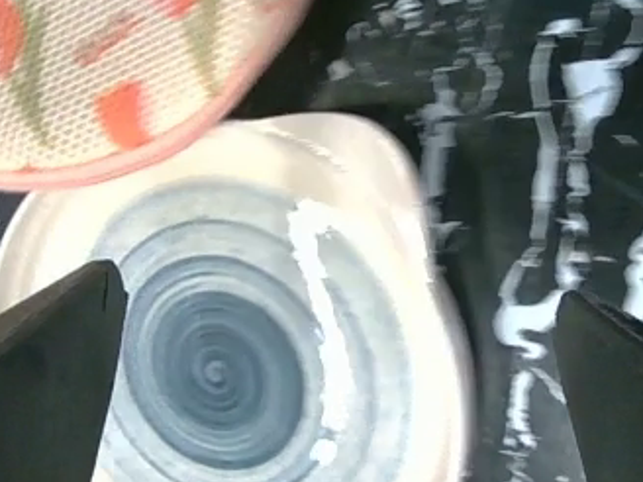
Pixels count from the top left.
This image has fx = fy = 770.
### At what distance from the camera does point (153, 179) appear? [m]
0.273 m.

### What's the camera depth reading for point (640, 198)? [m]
0.225 m.

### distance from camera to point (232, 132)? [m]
0.244 m.

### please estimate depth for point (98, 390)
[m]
0.143 m.

